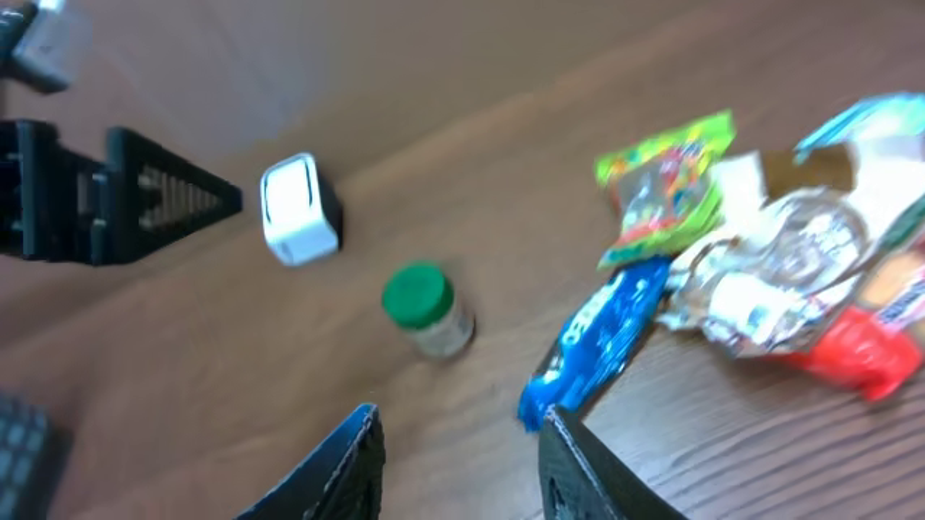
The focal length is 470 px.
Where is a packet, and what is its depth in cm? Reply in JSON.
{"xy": [593, 351], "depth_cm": 39.5}
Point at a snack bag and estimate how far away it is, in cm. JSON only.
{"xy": [667, 200], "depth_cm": 42.0}
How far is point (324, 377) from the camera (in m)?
0.527
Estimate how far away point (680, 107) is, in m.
0.563
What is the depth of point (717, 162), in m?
0.435
